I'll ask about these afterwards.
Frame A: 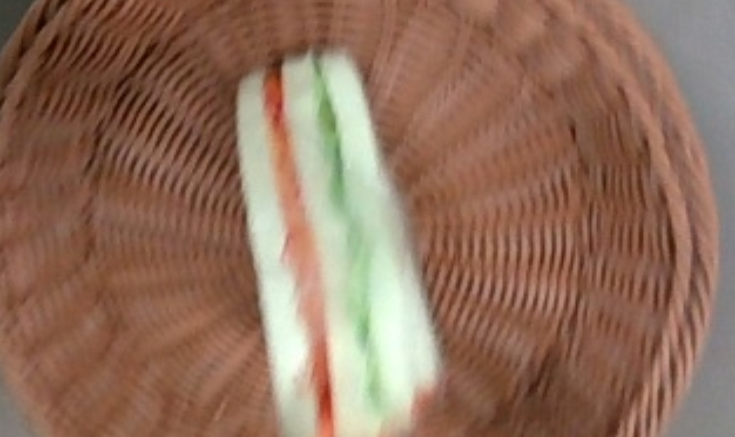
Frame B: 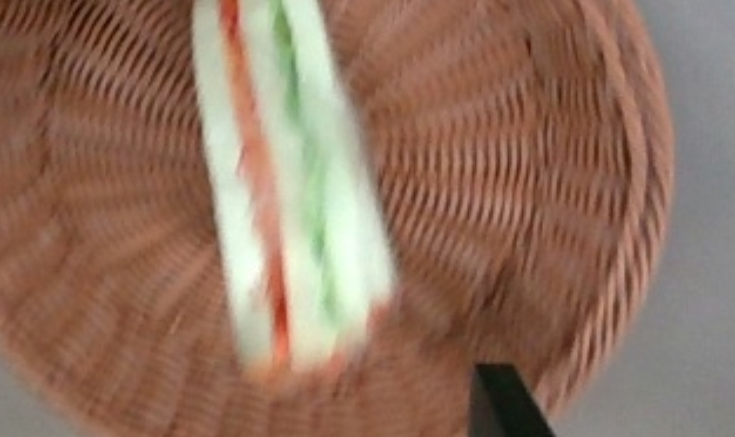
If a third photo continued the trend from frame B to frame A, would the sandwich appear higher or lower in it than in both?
Lower

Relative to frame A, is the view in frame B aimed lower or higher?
Lower

